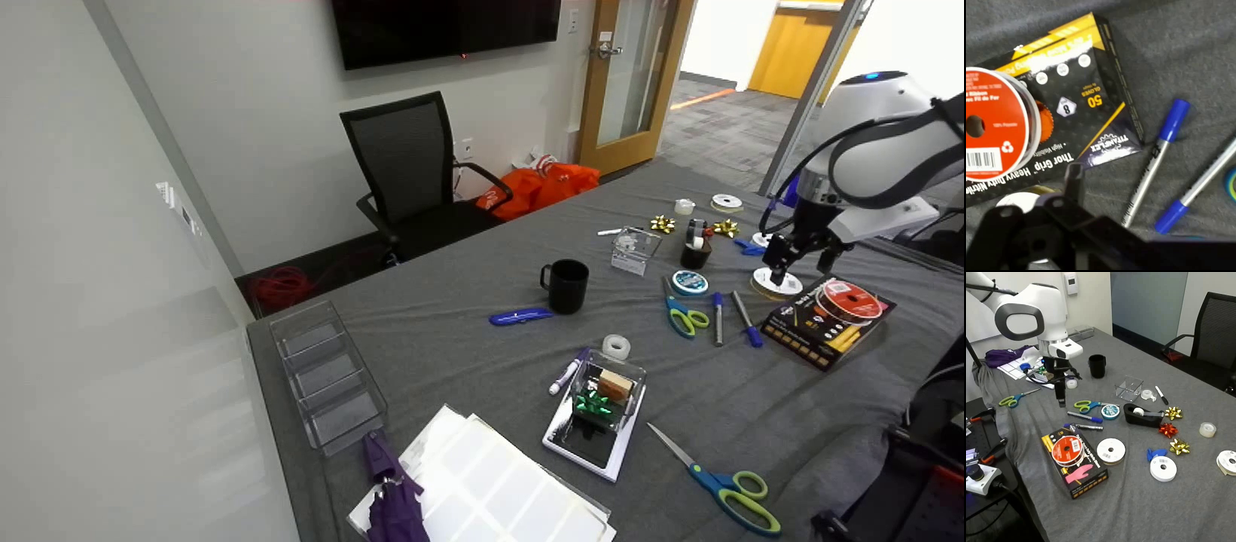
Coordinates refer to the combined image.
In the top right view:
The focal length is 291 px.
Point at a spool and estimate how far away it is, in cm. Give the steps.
Position in the image: (993, 107)
Edge pixels: (971, 180), (993, 70)
Size in pixels = √((993 - 971)² + (180 - 70)²) = 112 px
Real size ≈ 10.3 cm
Distance = focal length × real size / size in pixels = 291 × 10.3 / 112 = 26.8 cm
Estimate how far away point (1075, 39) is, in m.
0.26
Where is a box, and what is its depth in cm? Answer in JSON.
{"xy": [1104, 119], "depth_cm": 27.2}
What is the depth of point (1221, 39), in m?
0.29
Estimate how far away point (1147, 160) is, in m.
0.33
